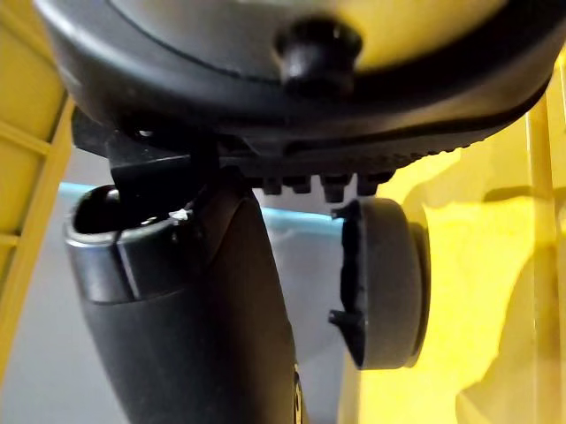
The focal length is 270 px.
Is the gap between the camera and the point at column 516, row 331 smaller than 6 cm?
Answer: No.
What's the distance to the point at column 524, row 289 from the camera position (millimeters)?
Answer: 89 mm.
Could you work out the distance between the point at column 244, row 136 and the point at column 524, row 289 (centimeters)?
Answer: 10.2 cm.
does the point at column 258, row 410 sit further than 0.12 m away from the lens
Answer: No.
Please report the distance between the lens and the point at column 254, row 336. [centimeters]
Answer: 6.7 cm.
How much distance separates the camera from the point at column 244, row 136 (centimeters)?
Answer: 6.4 cm.
